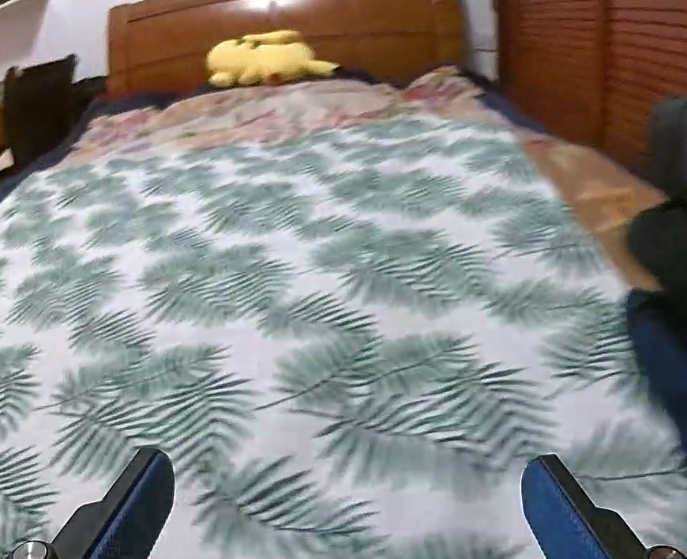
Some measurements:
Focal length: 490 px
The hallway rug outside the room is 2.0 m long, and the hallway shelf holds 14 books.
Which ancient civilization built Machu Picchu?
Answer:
The Inca
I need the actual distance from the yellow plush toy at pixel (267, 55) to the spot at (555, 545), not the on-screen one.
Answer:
70.4 in
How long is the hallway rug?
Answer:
2.0 m
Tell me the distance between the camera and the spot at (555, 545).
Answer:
3.4 in
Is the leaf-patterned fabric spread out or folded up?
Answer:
It is spread out across the bed.
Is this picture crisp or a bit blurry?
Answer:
A bit blurry
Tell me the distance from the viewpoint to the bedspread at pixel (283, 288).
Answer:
19.0 in
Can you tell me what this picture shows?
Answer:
A bed covered with a white and green leaf-print cloth, with a yellow plush toy near the wooden headboard and gripper fingers at the bottom edge.
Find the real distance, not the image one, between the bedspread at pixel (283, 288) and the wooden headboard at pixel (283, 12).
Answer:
64.9 in
